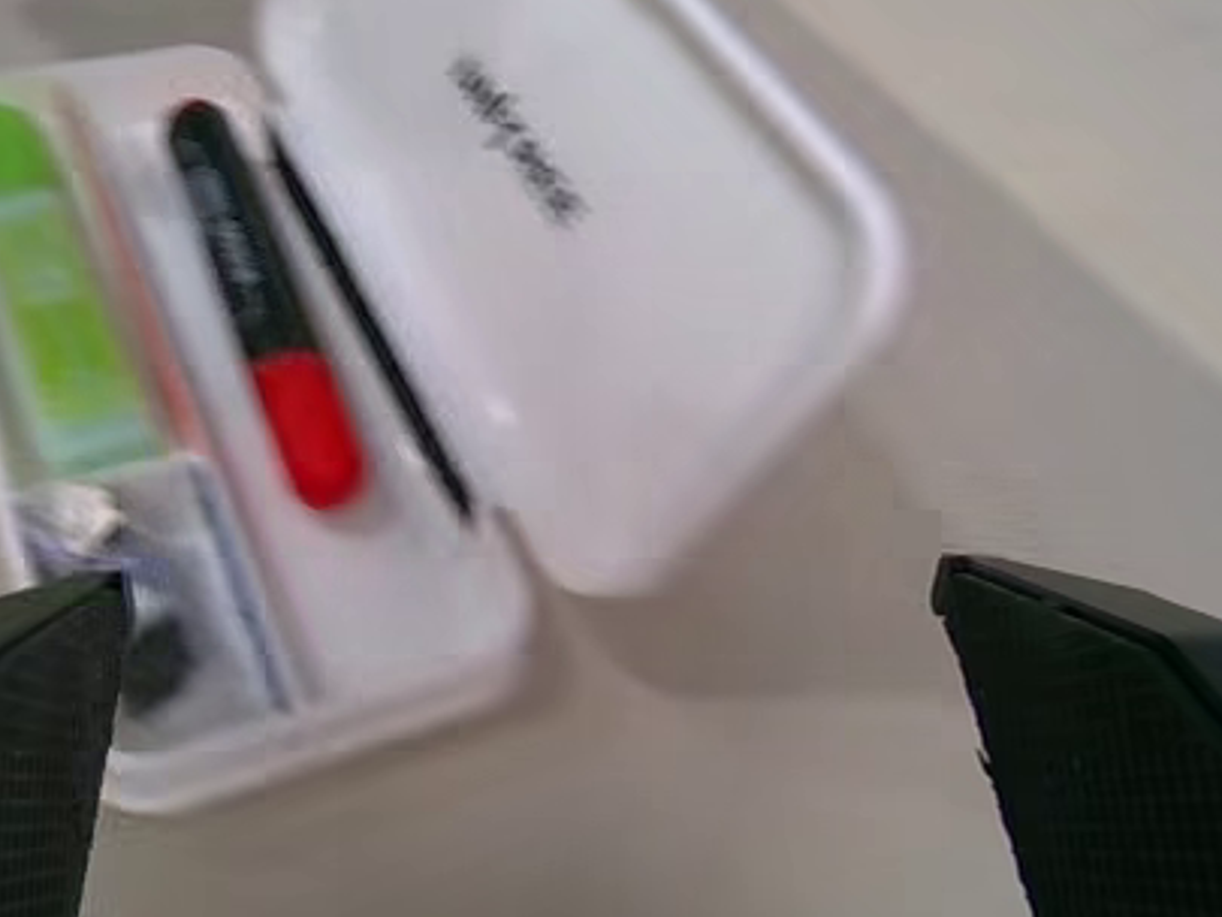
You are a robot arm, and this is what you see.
Operator: Please compare the red-capped black marker and the black strip seen at (288, 170) and say which is nearer to the camera.
A. the red-capped black marker
B. the black strip
Robot: A. the red-capped black marker
Operator: I need the actual distance from the black strip seen at (288, 170) to the red-capped black marker seen at (294, 381), not the on-screen one.
A. 77 mm
B. 54 mm
Robot: A. 77 mm
Operator: Check whether the width of the red-capped black marker is under 30 mm.
A. No
B. Yes
Robot: B. Yes
